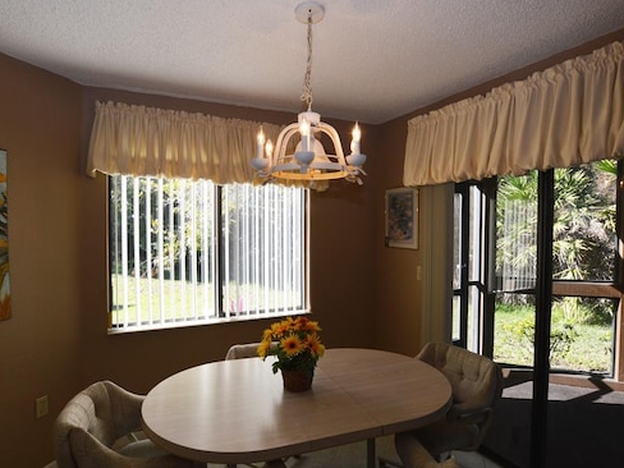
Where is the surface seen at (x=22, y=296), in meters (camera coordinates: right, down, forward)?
(-1.77, 0.38, 2.27)

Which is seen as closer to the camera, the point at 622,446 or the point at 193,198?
the point at 622,446

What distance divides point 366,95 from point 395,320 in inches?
78.3

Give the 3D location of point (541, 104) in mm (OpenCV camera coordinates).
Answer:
(1281, -726, 2165)

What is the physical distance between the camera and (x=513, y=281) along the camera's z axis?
8.62 feet

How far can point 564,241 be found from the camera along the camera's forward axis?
7.72ft

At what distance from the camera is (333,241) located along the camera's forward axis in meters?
3.61

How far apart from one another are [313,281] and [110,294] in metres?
1.69

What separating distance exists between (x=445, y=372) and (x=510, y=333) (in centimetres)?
63

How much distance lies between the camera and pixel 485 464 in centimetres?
265

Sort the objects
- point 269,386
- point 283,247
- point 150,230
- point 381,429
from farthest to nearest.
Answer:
point 283,247
point 150,230
point 269,386
point 381,429

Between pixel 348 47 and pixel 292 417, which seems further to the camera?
pixel 348 47

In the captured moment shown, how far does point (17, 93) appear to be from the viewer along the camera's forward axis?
7.36 ft

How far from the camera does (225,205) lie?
319 cm

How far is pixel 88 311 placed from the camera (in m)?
2.70

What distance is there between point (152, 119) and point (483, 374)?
2761 mm

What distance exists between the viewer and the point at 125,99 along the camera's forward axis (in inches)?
109

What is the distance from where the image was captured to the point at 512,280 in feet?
8.65

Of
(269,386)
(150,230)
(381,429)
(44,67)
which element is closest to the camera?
(381,429)

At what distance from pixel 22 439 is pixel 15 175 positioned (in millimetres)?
1603

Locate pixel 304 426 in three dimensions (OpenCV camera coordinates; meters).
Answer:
(-0.03, 0.78, 1.55)

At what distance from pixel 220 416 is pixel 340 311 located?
7.02 ft

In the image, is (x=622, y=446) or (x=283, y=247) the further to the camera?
(x=283, y=247)
